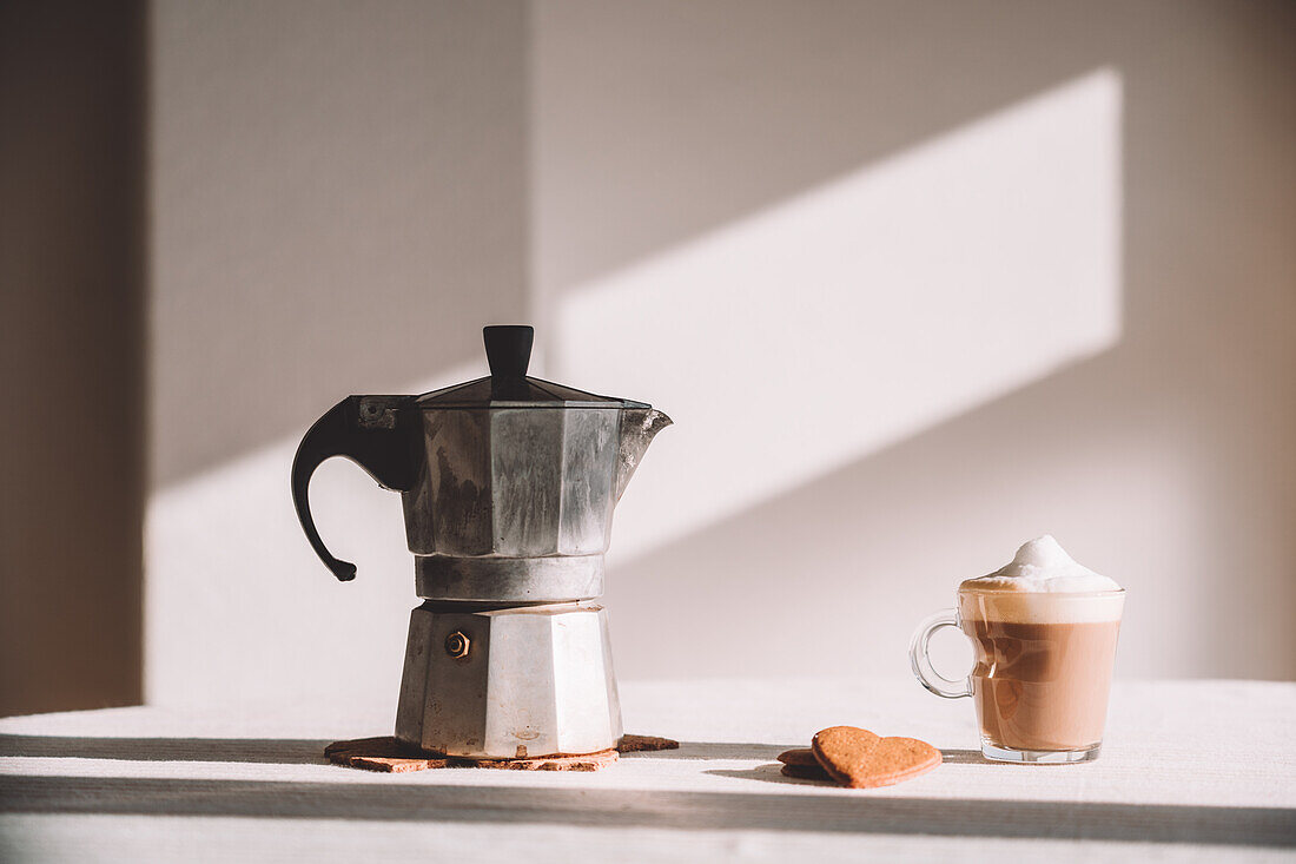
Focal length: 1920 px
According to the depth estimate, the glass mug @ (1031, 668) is 75.4 centimetres from the camera.
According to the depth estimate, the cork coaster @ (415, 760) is 75.8 centimetres from the camera.
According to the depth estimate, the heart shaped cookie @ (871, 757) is 73.8 centimetres from the camera.
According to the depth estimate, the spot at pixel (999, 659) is 76.3 centimetres from the camera.
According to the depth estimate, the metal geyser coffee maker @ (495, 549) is 76.0 centimetres from the camera.
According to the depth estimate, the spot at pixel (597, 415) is 77.7 centimetres from the camera.
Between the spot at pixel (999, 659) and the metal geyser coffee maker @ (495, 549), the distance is 20.5 centimetres.
